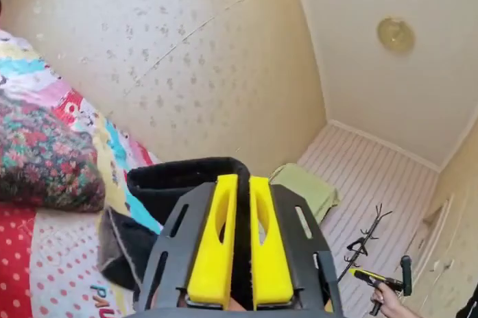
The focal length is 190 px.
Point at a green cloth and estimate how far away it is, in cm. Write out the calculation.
Pixel: (318, 193)
Edges: (281, 166), (330, 208)
Apparent span = √((330 - 281)² + (208 - 166)²) = 65 px
Actual span ≈ 106.7 cm
Distance = focal length × actual span / apparent span = 190 × 106.7 / 65 = 311.9 cm
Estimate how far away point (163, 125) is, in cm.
176.8
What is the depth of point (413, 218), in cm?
256.7
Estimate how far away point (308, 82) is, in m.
2.854
